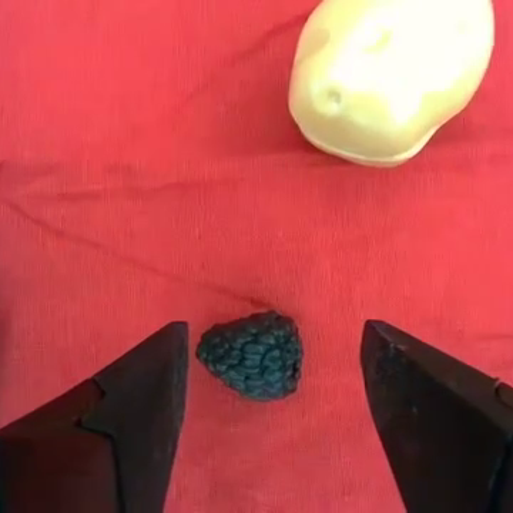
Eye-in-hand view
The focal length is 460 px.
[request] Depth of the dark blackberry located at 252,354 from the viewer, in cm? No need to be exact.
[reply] 12 centimeters
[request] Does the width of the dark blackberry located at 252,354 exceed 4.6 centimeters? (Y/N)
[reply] N
